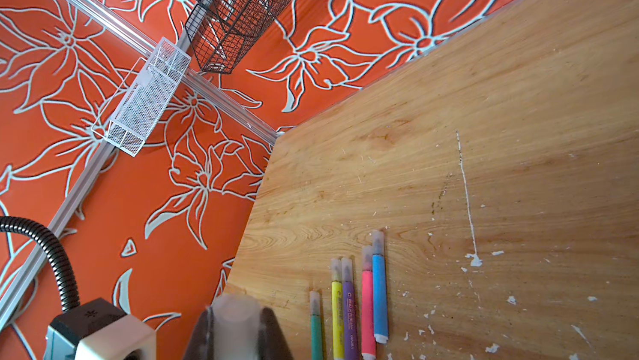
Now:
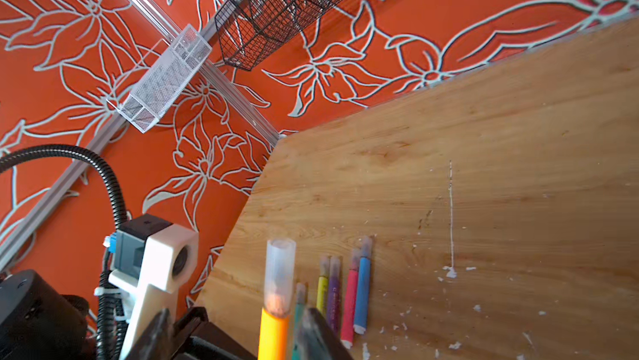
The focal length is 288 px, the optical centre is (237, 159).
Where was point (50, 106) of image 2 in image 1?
[35, 146]
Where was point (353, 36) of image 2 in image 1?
[333, 17]
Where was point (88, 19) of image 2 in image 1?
[62, 52]
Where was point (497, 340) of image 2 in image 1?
[542, 337]
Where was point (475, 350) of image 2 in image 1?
[517, 352]
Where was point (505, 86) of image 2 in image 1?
[506, 39]
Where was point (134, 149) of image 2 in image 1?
[128, 175]
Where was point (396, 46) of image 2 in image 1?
[380, 19]
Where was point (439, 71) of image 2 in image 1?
[431, 36]
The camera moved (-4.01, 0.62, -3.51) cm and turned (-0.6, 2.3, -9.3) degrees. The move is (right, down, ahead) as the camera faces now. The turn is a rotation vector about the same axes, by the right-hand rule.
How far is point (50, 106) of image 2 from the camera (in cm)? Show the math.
Match in image 1: (35, 146)
Lens distortion: small
Without the rotation = (35, 146) rotated by (0.6, -2.3, 9.3) degrees = (22, 108)
Disparity in x = 22 - 50 = -28 px
Pixels from centre = 22 - 237 = -215 px
Depth = (focal length · move right - pixels from centre · move ahead) / disparity = (288 · (-4.01) - (-215) · (-3.51)) / (-28) = (-1154.88 - 754.65) / (-28) = -1909.53 / (-28) = 68.2 cm
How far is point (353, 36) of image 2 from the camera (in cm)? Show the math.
Match in image 1: (333, 17)
Lens distortion: small, but non-square pixels can throw off triangulation
Depth ≈ 62.1 cm
